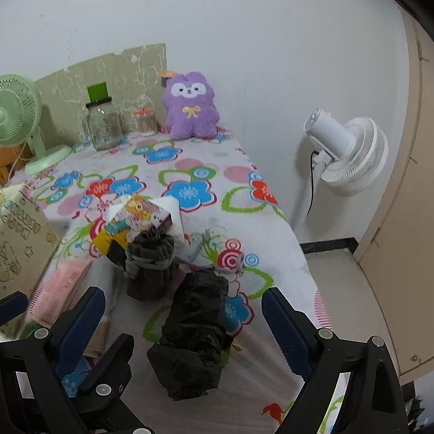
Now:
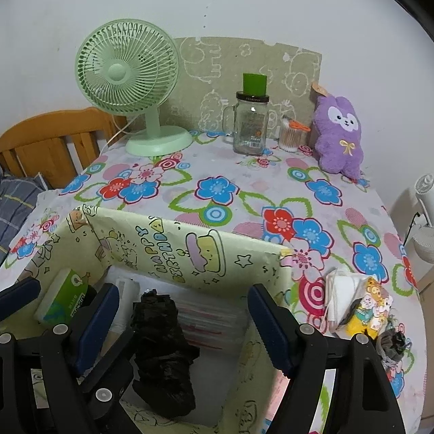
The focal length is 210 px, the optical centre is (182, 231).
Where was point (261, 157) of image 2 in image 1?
[116, 148]
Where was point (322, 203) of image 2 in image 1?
[152, 163]
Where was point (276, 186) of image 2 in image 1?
[113, 164]
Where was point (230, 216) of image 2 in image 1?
[65, 194]
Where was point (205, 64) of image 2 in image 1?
[74, 88]
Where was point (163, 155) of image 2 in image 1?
[45, 169]
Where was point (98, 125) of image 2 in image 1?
[10, 158]
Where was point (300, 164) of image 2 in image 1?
[149, 142]
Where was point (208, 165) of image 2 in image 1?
[69, 167]
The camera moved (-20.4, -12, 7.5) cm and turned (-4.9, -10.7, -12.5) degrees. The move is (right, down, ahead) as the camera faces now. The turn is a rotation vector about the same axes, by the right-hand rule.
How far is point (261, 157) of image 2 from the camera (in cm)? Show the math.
Match in image 1: (116, 148)
Lens distortion: too large to triangulate
Depth ≈ 42.8 cm
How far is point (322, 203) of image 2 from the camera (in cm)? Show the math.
Match in image 1: (152, 163)
Lens distortion: too large to triangulate
Depth ≈ 31.3 cm
